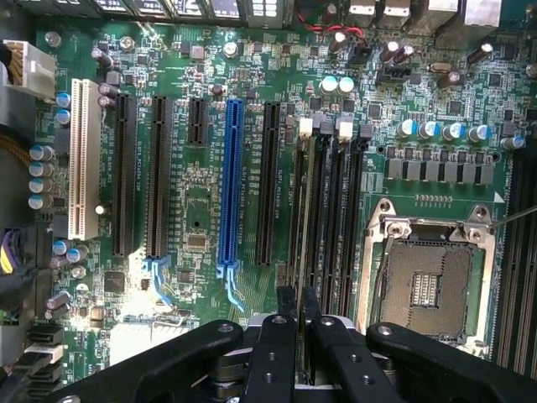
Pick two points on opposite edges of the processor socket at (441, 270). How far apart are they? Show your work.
Physical span ≈ 7.7 cm
Edges: (362, 262), (491, 276)
Span in the image = sqrt((491 - 362)^2 + (276 - 262)^2) = 130 px
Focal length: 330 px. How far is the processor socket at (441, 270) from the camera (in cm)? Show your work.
Distance = focal length * physical span / span in the image = 330 * 7.7 / 130 = 19.5 cm
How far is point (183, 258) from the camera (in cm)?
19.1
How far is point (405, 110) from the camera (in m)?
0.185
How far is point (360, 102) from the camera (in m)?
0.184
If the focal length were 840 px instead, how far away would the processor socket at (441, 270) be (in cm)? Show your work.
Distance = focal length * physical span / span in the image = 840 * 7.7 / 130 = 49.8 cm
